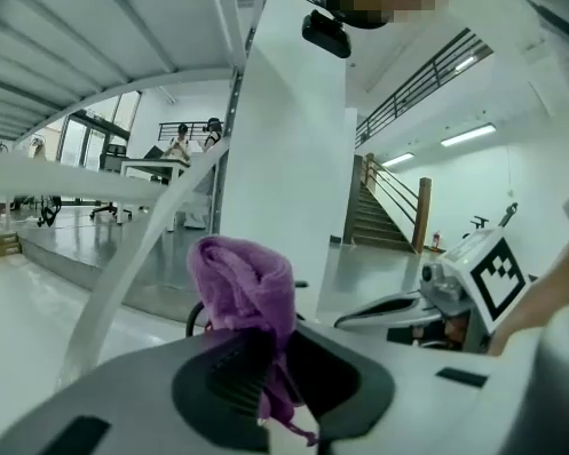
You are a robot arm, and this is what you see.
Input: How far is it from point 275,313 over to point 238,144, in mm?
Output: about 296 millimeters
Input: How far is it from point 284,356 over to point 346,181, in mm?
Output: about 2513 millimeters
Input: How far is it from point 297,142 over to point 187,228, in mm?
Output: about 1912 millimeters
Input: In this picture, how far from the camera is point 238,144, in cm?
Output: about 29.2 centimeters
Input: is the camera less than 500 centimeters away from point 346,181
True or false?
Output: true
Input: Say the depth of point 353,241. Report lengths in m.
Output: about 2.402 meters
